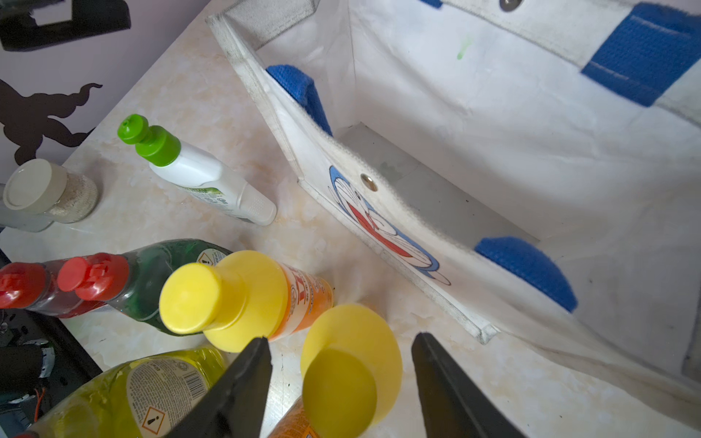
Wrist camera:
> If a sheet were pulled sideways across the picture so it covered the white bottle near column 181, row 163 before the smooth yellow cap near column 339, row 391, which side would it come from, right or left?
left
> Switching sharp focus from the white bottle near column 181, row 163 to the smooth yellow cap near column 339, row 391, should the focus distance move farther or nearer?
nearer
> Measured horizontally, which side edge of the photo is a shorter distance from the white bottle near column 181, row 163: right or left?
left
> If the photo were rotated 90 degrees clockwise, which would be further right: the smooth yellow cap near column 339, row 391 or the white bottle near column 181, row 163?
the white bottle
